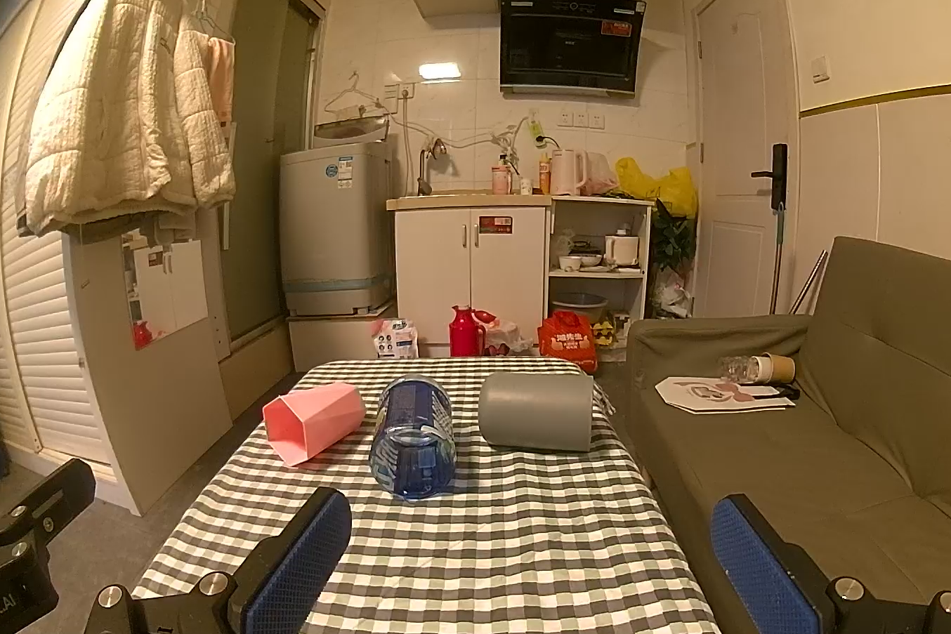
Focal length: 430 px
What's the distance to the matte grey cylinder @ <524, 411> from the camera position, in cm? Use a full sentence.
Seen from the camera, the matte grey cylinder @ <524, 411> lies at a depth of 38.0 centimeters.
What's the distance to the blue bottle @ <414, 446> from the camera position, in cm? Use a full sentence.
Seen from the camera, the blue bottle @ <414, 446> lies at a depth of 31.6 centimeters.
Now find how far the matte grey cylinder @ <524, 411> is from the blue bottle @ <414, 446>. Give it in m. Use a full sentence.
The segment joining the blue bottle @ <414, 446> and the matte grey cylinder @ <524, 411> has a length of 0.106 meters.
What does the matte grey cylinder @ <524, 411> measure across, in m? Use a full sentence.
A grasp on the matte grey cylinder @ <524, 411> requires a jaw opening of about 0.068 meters.
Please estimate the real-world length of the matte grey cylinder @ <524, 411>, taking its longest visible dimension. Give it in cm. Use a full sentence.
A ruler laid along the matte grey cylinder @ <524, 411> would read about 10.0 centimeters.
